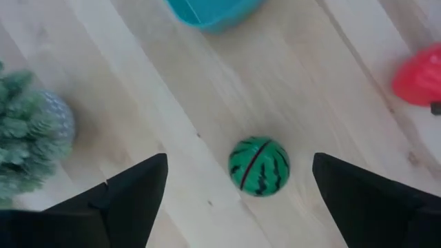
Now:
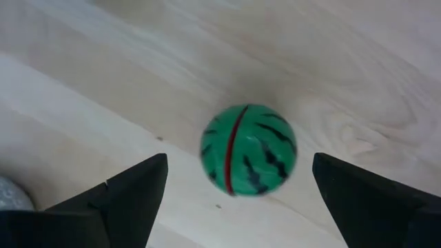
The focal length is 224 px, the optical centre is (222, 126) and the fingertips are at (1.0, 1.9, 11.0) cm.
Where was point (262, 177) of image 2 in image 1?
[266, 180]
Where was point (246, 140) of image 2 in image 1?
[264, 158]
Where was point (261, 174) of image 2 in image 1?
[267, 178]
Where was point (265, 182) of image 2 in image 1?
[267, 184]
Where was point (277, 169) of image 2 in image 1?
[276, 179]
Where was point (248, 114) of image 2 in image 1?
[271, 143]
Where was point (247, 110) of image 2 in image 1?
[271, 141]
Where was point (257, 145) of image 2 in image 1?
[271, 162]
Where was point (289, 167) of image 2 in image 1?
[282, 182]
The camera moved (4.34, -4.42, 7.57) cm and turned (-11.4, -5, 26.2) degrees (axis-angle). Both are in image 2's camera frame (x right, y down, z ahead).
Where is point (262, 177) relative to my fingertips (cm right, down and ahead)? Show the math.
Same point in image 1: (266, 180)
Lens distortion: small
Corrected for the turn = (266, 180) rotated by (11.4, 5, -26.2) degrees = (295, 107)
Parallax in y = 107 − 177 = -70 px
Pixels from centre = 107 − 126 = -19 px
Depth = (focal length × move down − pixels from centre × move ahead) / parallax = (224 × (-4.42) − (-19) × 7.57) / (-70) = (-990.08 − (-143.83)) / (-70) = -846.25 / (-70) = 12.1 cm
Right of the camera = (x − centre x) × depth / focal length = (262 − 222) × 12.1 / 224 = 2.2 cm
Down from the camera = (y − centre y) × depth / focal length = (177 − 126) × 12.1 / 224 = 2.8 cm
Offset = (right, down, depth) − fingertips = (2.2, 2.8, 12.1) − (1.0, 1.9, 11.0) = (1.2, 0.9, 1.1) cm
Is that point where the fingertips would close? maybe
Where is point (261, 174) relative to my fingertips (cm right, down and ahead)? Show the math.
Same point in image 1: (267, 178)
Lens distortion: small
Corrected for the turn = (267, 178) rotated by (11.4, 5, -26.2) degrees = (295, 105)
Parallax in y = 105 − 174 = -69 px
Pixels from centre = 105 − 126 = -21 px
Depth = (focal length × move down − pixels from centre × move ahead) / parallax = (224 × (-4.42) − (-21) × 7.57) / (-69) = (-990.08 − (-158.97)) / (-69) = -831.11 / (-69) = 12.0 cm
Right of the camera = (x − centre x) × depth / focal length = (261 − 222) × 12.0 / 224 = 2.1 cm
Down from the camera = (y − centre y) × depth / focal length = (174 − 126) × 12.0 / 224 = 2.6 cm
Offset = (right, down, depth) − fingertips = (2.1, 2.6, 12.0) − (1.0, 1.9, 11.0) = (1.1, 0.7, 1.0) cm
Is that point where the fingertips would close? maybe
